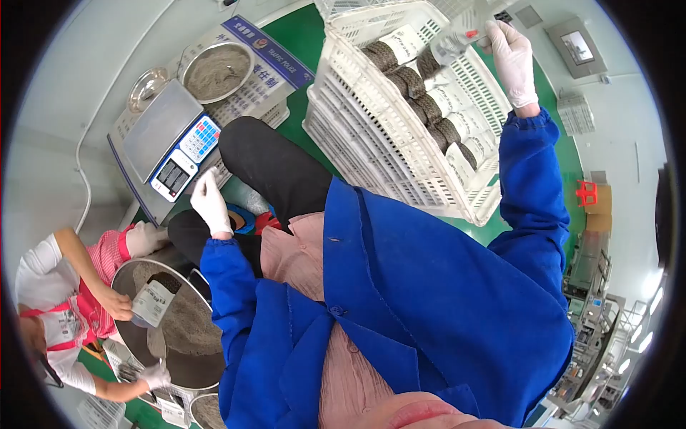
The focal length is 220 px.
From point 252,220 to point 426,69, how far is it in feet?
2.996

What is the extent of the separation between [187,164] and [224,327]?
48.8 centimetres

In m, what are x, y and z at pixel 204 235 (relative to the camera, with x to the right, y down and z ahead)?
(-0.347, 0.045, 0.489)

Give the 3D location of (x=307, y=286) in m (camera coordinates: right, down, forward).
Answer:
(-0.056, 0.122, 0.380)

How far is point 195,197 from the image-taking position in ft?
1.254

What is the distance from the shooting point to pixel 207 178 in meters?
0.399

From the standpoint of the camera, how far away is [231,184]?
95.8 centimetres

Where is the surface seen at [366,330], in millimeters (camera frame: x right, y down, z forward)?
(29, 113, 200)

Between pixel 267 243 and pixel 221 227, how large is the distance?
13.1 cm

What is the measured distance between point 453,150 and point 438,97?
191 millimetres

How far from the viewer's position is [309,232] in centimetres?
43.8

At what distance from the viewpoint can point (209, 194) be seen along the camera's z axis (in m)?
0.391

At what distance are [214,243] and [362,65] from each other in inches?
18.65

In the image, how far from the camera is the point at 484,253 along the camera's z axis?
238 millimetres

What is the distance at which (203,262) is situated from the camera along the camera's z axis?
0.382m

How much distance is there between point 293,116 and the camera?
1.003 m

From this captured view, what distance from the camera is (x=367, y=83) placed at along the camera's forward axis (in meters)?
0.420

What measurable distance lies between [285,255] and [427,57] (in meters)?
0.517
